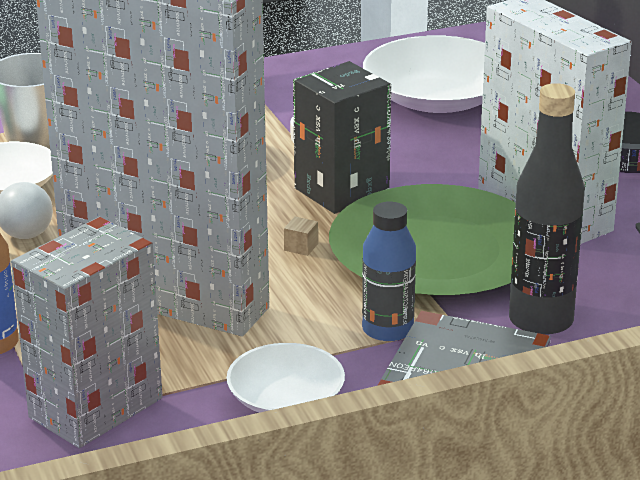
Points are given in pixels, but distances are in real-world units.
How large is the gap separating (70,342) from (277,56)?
2.621 feet

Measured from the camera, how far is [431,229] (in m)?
1.73

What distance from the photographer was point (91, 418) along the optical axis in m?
1.43

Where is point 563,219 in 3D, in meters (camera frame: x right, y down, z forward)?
(0.213, -0.018, 1.518)

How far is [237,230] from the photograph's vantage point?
1515 mm

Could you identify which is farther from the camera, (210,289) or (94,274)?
(210,289)

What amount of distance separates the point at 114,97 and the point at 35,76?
0.42 m

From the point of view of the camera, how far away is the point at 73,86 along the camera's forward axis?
4.984 ft

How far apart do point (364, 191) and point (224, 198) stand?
30.1cm

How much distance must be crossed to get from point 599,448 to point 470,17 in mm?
2803

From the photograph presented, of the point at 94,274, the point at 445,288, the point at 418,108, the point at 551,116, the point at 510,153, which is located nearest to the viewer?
the point at 94,274

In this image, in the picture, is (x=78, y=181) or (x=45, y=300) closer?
(x=45, y=300)

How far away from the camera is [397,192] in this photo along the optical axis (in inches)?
69.79

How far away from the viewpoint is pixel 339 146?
68.03 inches

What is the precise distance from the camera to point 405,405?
42.39 inches

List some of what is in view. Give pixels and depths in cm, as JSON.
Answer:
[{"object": "bottle", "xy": [548, 222], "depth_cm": 151.8}, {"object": "bowl", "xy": [431, 72], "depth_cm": 204.4}]

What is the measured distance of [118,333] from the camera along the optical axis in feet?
4.65

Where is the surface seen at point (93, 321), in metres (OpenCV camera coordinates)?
(-0.182, 0.065, 1.389)
